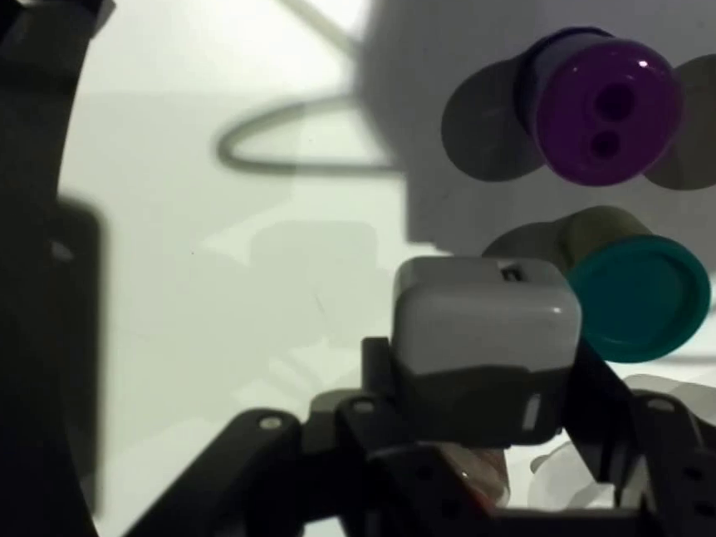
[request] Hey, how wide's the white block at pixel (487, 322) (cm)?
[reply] 4.6cm.
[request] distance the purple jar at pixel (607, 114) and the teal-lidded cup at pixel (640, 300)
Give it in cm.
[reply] 7.5cm.
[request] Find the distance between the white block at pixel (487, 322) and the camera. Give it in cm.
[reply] 14.8cm.
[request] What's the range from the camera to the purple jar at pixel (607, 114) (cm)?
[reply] 18.5cm.
